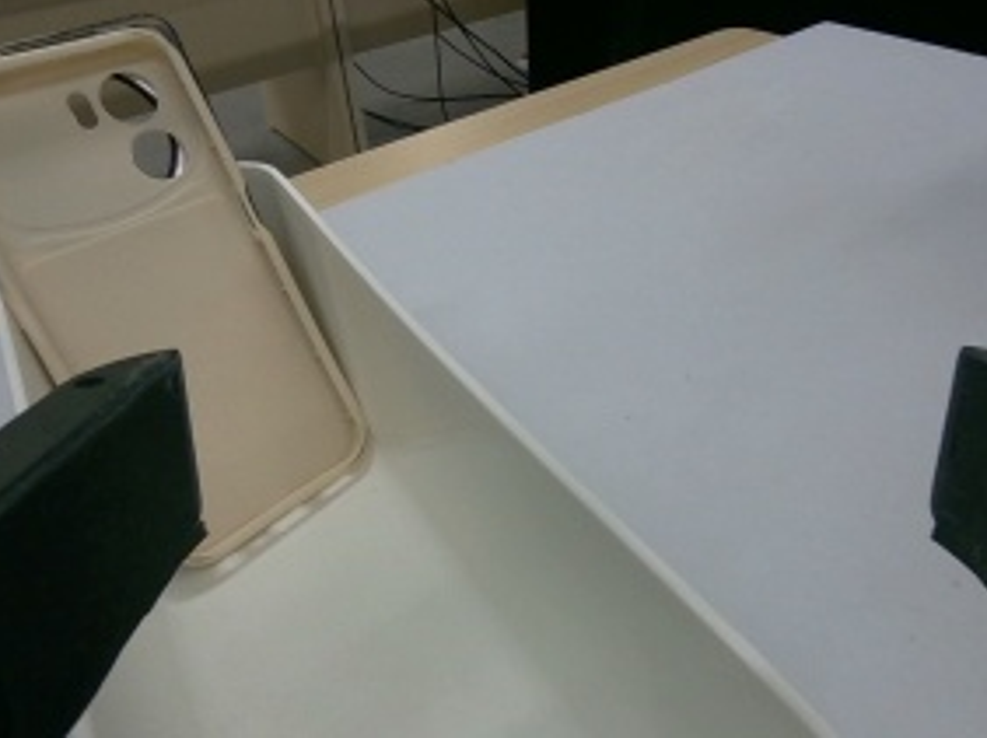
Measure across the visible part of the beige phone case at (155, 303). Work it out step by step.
True size ≈ 17.4 cm
Endpoints: (24, 42), (267, 527)
Size in the image = √((267 − 24)² + (527 − 42)²) = 542 px
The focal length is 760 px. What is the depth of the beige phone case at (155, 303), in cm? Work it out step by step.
Depth = focal length × true size / size in the image = 760 × 17.4 / 542 = 24.4 cm
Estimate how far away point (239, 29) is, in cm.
157.2
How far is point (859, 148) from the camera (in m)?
0.468
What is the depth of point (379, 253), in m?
0.405
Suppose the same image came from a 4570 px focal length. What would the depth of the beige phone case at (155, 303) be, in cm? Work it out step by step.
Depth = focal length × true size / size in the image = 4570 × 17.4 / 542 = 146.7 cm
